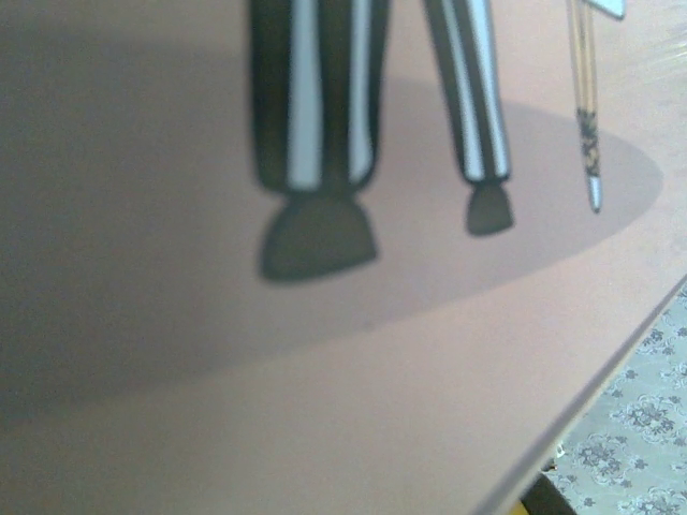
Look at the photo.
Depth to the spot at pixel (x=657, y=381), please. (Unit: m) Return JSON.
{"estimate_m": 0.551}

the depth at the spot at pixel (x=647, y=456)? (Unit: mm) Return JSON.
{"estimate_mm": 541}

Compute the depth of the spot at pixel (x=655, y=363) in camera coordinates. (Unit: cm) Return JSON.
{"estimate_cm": 55.6}

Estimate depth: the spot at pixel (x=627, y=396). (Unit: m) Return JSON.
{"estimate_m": 0.562}

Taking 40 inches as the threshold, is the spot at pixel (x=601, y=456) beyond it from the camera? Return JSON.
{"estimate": false}

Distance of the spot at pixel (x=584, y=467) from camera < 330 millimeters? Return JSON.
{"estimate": false}

